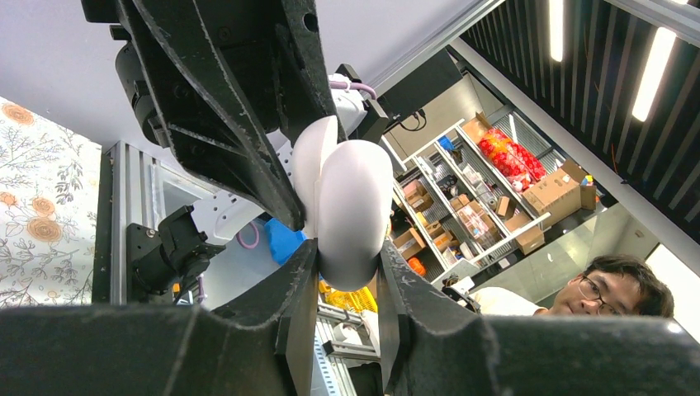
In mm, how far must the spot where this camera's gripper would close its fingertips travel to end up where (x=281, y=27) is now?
98

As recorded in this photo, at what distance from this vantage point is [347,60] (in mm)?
770

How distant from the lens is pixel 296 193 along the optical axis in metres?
0.14

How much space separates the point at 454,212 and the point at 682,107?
2053mm

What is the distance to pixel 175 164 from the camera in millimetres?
801

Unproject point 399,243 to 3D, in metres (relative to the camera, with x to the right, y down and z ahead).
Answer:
(0.576, 0.502, 4.253)

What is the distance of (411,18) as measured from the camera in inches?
29.60

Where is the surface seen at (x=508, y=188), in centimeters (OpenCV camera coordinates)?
(171.4, -14.5, 385.8)

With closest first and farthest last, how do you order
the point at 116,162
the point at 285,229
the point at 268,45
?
the point at 268,45, the point at 116,162, the point at 285,229

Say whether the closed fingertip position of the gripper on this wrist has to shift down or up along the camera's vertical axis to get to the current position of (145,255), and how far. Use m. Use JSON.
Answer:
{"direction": "down", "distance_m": 0.065}

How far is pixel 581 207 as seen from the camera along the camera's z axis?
12.701ft

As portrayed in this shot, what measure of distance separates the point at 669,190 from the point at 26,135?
4474mm

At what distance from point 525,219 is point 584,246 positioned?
857 millimetres

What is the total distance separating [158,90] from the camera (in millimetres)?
153

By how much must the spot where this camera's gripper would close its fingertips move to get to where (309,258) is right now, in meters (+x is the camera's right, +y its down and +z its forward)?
(-0.012, 0.000, -0.033)

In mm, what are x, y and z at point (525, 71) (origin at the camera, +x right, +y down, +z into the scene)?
(2072, -1556, 4202)

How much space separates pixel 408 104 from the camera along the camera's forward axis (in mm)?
1025

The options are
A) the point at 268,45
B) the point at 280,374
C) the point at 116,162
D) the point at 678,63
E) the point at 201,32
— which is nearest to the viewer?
the point at 280,374

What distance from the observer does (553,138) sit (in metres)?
4.16

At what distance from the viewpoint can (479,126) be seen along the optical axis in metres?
4.38

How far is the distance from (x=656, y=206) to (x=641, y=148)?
681mm

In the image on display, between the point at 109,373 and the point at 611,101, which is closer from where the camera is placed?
the point at 109,373

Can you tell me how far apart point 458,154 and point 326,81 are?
175.57 inches

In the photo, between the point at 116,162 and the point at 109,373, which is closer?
the point at 109,373

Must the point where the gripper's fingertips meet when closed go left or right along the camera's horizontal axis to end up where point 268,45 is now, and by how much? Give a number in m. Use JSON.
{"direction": "left", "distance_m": 0.037}

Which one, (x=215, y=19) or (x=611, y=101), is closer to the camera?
(x=215, y=19)

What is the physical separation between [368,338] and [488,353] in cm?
115.7
